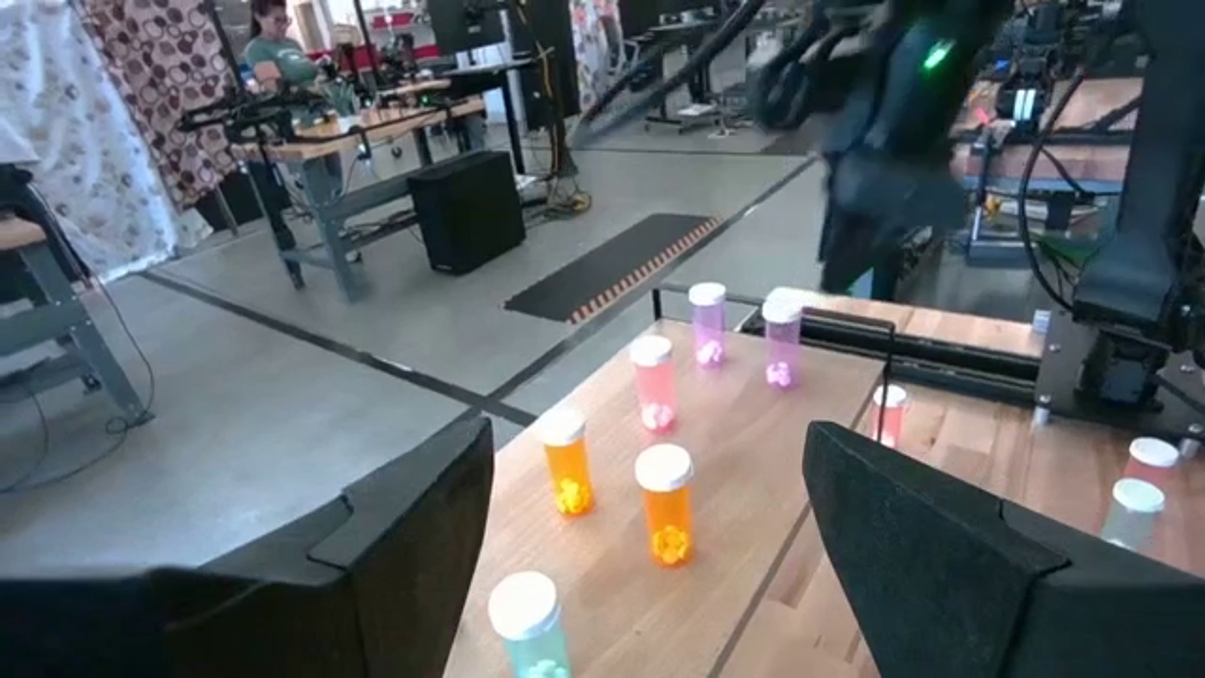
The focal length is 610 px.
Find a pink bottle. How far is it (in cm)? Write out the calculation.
Location: (650, 347)
Endpoints: (649, 335), (657, 431)
Size in the image = √((657 - 649)² + (431 - 335)²) = 96 px
Physical size ≈ 6.7 cm
Distance from the camera = focal length × physical size / size in the image = 610 × 6.7 / 96 = 42.6 cm
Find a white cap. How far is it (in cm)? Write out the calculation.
Location: (524, 609)
Endpoints: (488, 605), (558, 605)
Size in the image = 558 - 488 = 70 px
Physical size ≈ 2.8 cm
Distance from the camera = focal length × physical size / size in the image = 610 × 2.8 / 70 = 24.4 cm
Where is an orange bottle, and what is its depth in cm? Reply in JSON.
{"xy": [663, 462], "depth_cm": 29.2}
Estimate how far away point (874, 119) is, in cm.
31.1
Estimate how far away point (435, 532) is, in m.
0.08
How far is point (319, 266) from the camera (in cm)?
361.2
